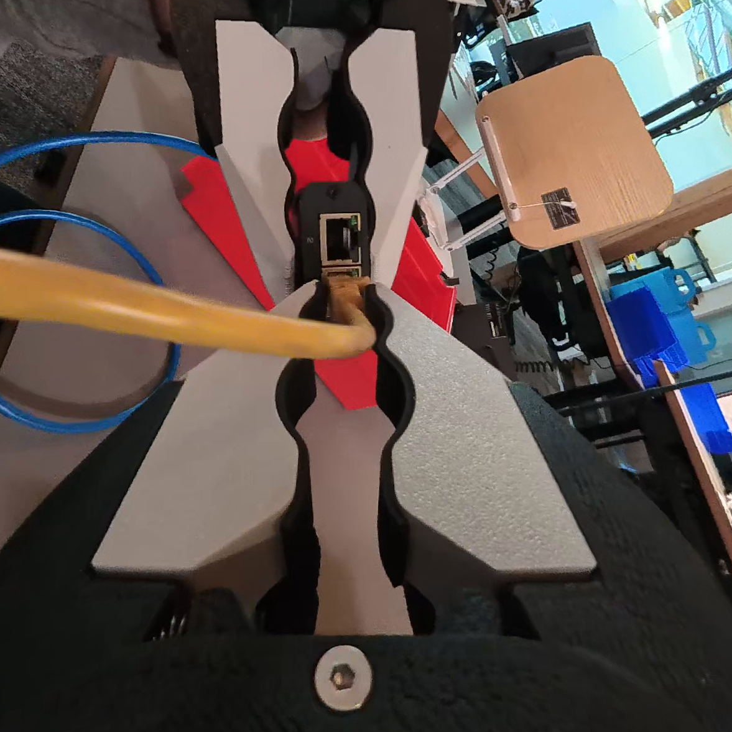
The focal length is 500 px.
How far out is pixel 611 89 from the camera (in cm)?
81.7

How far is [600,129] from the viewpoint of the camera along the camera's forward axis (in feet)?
2.635

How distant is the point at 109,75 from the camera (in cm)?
40.2

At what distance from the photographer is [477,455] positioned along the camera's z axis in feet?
0.269

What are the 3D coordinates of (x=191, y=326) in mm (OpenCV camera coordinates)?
(-24, -6, 66)

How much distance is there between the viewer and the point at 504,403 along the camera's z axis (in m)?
0.093

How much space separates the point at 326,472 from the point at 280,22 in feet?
1.257

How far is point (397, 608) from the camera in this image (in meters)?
0.504

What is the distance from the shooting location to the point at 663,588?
0.215ft

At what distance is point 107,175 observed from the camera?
1.220 feet

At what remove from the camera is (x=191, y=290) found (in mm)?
408

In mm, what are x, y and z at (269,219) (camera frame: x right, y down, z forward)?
(-32, -49, 160)

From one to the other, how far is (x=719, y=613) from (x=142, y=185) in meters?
0.444

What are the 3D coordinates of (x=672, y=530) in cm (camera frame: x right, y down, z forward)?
(4.2, 2.2, 7.2)

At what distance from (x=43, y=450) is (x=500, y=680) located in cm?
30.4
